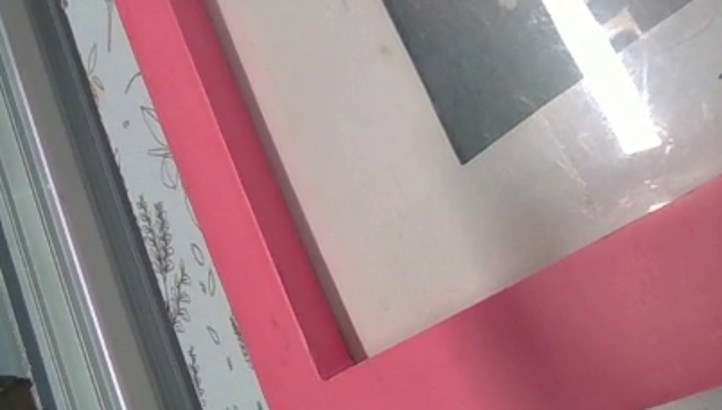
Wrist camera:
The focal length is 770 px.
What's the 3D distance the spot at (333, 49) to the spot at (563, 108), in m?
0.051m.
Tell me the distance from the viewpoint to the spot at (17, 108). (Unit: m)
0.267m.
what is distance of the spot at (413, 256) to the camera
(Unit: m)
0.137m.
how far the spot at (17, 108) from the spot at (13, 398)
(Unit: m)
0.199m.
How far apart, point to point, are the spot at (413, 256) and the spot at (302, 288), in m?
0.027m.
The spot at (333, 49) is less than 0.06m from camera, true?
Nope.
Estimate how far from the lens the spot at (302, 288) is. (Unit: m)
0.153m.
